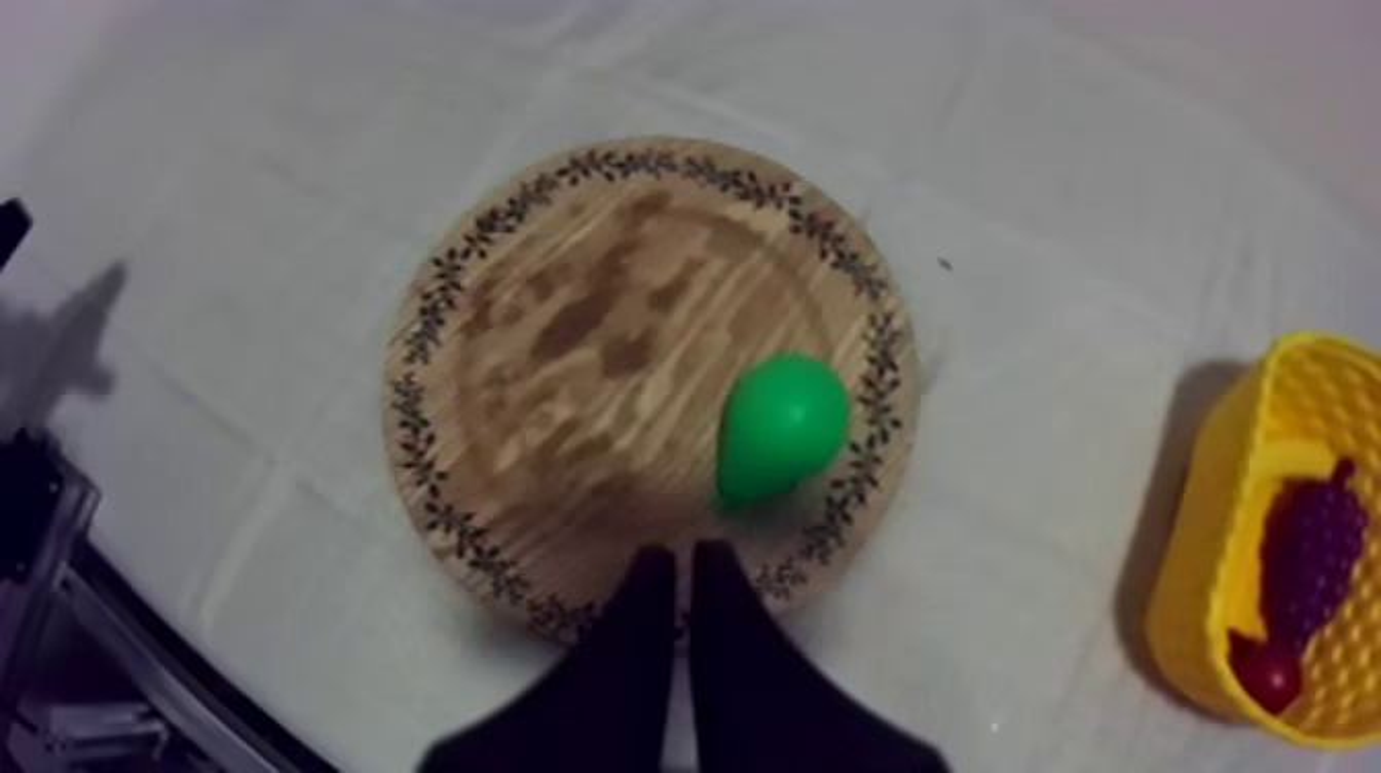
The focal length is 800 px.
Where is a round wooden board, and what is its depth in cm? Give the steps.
Position in the image: (658, 262)
Edge pixels: (387, 420), (912, 344)
Apparent span = sqrt((912 - 387)**2 + (420 - 344)**2) = 530 px
Actual span ~ 30.3 cm
Depth = focal length * actual span / apparent span = 800 * 30.3 / 530 = 45.7 cm
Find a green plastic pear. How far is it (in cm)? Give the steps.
Position in the image: (784, 422)
Edge pixels: (782, 356), (782, 494)
Apparent span = 494 - 356 = 138 px
Actual span ~ 6.9 cm
Depth = focal length * actual span / apparent span = 800 * 6.9 / 138 = 40.0 cm
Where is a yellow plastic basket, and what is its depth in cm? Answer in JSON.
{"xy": [1297, 414], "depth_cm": 41.0}
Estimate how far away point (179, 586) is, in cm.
41.0
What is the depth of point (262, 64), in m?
0.528
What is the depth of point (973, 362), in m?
0.451
